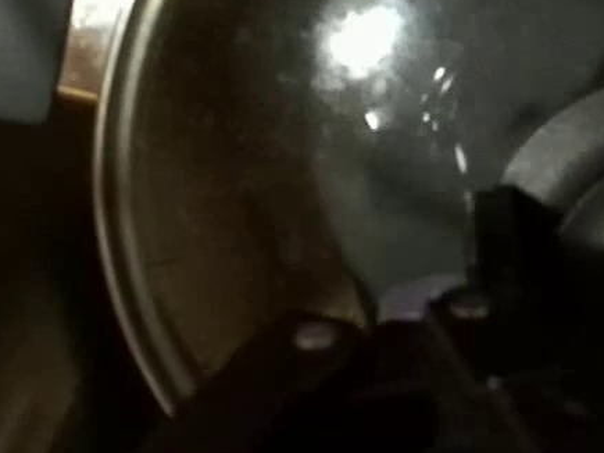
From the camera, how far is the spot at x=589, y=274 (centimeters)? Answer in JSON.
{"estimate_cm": 16.0}
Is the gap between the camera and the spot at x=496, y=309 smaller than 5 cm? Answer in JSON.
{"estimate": false}
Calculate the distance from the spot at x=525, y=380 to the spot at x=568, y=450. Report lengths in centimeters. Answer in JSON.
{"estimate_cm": 1.2}
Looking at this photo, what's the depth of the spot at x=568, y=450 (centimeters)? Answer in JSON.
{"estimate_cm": 9.0}
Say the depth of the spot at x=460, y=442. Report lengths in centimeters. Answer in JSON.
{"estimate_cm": 11.1}
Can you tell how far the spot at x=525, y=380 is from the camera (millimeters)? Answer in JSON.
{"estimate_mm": 101}
